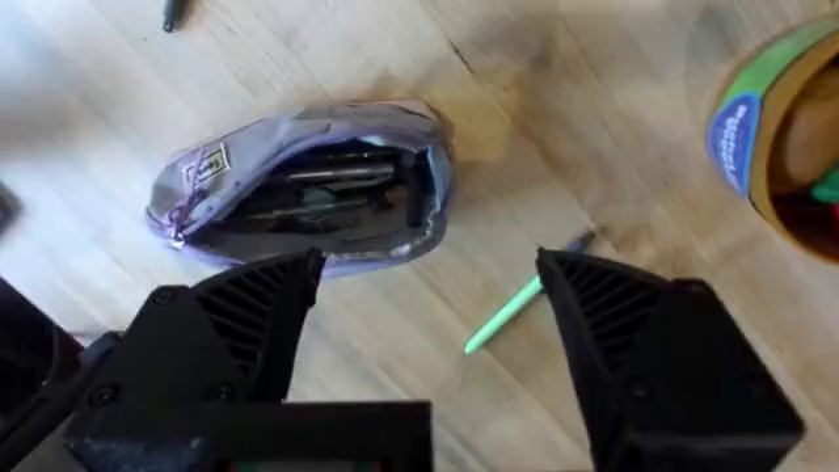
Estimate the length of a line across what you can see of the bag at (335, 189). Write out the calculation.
Physical size ≈ 20.9 cm
Opposite edges: (150, 204), (452, 181)
Apparent size = √((452 - 150)² + (204 - 181)²) = 303 px
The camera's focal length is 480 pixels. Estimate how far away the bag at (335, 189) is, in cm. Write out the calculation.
Distance from the camera = focal length · physical size / apparent size = 480 · 20.9 / 303 = 33.1 cm
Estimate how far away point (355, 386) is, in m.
0.447
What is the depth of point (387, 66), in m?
0.341
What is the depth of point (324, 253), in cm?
31.2
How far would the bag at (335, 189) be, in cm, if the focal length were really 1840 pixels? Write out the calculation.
Distance from the camera = focal length · physical size / apparent size = 1840 · 20.9 / 303 = 126.9 cm
